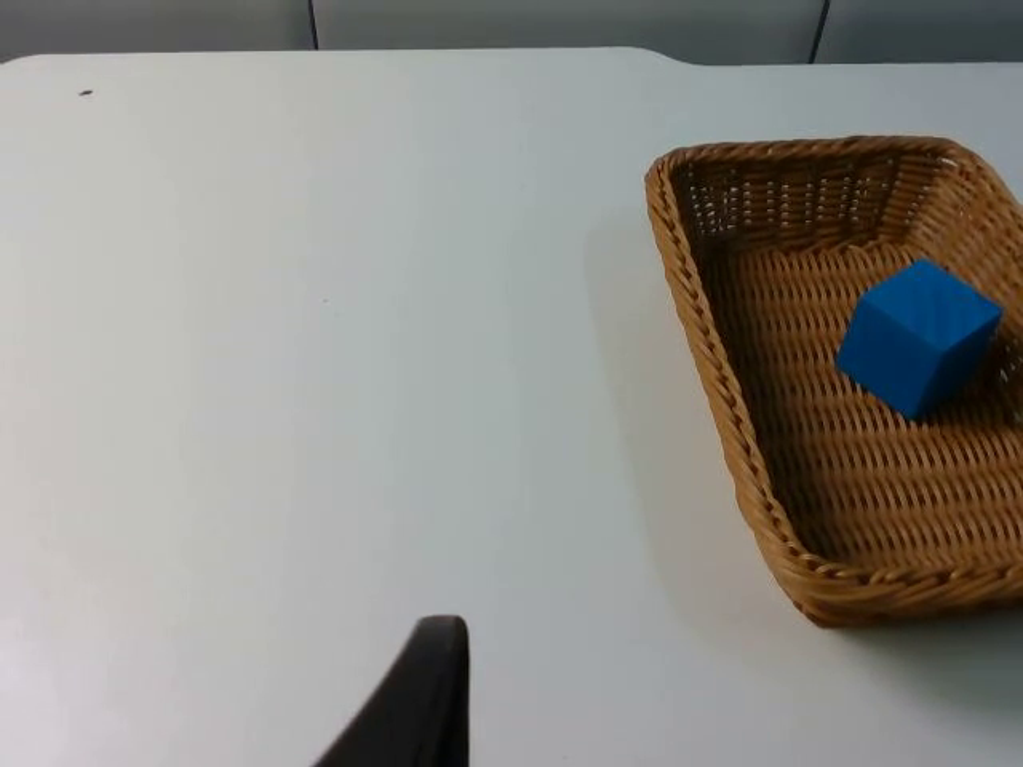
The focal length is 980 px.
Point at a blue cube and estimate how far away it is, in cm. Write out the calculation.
Location: (919, 337)
Edges: (875, 396), (956, 278)
Span in pixels = √((956 − 875)² + (396 − 278)²) = 143 px
Physical span ≈ 6.9 cm
Distance from the camera = focal length × physical span / span in pixels = 980 × 6.9 / 143 = 47.3 cm
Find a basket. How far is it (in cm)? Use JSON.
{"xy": [704, 368], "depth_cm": 45.5}
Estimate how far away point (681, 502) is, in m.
0.48
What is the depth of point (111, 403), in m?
0.51
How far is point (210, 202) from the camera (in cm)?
62.4
